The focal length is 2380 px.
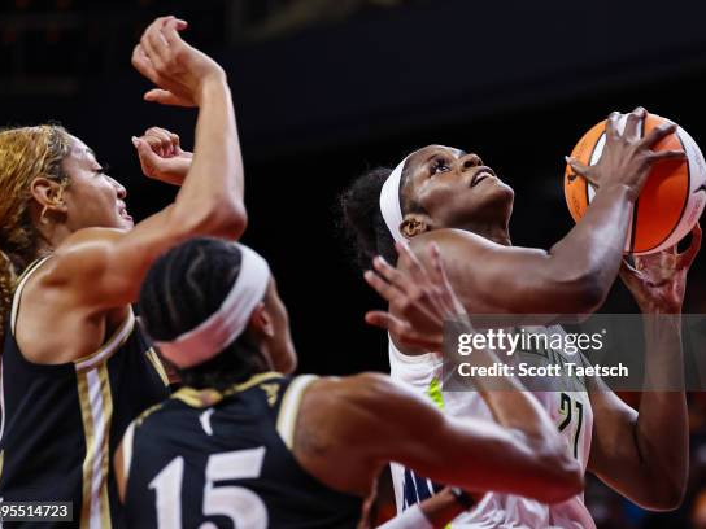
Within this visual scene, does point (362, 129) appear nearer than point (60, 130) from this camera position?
No

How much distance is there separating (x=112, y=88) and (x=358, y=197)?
12.9 metres

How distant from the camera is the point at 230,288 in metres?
5.12

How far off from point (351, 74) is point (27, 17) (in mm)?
3819

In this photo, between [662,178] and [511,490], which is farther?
[662,178]

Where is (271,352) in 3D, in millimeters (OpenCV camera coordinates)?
(-183, 198, 5384)

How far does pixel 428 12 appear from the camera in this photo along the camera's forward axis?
1848 centimetres

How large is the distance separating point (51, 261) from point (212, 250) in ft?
3.91

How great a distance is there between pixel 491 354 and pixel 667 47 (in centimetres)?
1128

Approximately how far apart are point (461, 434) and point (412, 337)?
0.62 meters

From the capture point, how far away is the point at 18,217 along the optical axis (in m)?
6.71

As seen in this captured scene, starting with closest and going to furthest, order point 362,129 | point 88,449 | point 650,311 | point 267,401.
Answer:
point 267,401 → point 88,449 → point 650,311 → point 362,129

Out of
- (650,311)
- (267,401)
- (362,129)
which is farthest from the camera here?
(362,129)

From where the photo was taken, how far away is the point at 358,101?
19.5 metres

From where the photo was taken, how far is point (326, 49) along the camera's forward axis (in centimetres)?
1952

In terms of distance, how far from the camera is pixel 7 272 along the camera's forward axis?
21.8 ft

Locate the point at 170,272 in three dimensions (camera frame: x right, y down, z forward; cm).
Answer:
(-39, 2, 514)

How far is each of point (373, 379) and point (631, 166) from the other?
1.81m

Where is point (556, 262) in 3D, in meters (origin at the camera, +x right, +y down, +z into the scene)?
(0.52, 0.00, 6.05)

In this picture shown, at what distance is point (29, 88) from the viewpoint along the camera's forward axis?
842 inches

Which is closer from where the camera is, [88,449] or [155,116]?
[88,449]

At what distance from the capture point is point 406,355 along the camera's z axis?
290 inches

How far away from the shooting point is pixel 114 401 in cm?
638
